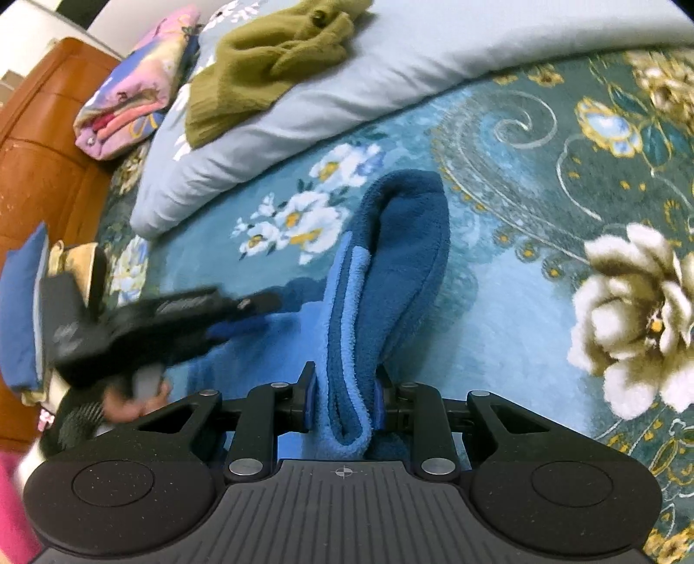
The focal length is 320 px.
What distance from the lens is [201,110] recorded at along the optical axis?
0.385 m

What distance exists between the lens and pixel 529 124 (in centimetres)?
26.2

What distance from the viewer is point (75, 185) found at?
0.774m

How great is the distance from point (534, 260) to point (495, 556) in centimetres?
25.6

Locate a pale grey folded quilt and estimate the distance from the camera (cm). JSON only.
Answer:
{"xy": [391, 78], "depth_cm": 31.9}

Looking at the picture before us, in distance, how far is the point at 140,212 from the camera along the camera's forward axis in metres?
0.496

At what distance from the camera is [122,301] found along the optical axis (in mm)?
608

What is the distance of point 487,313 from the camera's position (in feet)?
0.819

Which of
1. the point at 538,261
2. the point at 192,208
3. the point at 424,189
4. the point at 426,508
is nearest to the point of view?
the point at 426,508

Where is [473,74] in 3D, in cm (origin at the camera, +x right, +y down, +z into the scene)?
(15.3, -26.3, 29.4)

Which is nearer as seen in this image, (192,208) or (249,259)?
(249,259)

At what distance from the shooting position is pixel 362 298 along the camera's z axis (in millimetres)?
135

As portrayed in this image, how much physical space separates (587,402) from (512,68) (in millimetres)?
371

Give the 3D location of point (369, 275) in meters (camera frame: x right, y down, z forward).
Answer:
(0.011, -0.010, 0.139)

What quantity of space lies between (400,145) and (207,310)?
0.276 meters

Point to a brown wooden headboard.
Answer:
(39,152)

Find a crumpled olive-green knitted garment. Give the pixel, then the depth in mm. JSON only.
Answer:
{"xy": [269, 61], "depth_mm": 368}

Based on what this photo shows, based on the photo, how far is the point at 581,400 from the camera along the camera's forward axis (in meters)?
0.190

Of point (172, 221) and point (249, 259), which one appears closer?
point (249, 259)

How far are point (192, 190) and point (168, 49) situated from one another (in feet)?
2.580
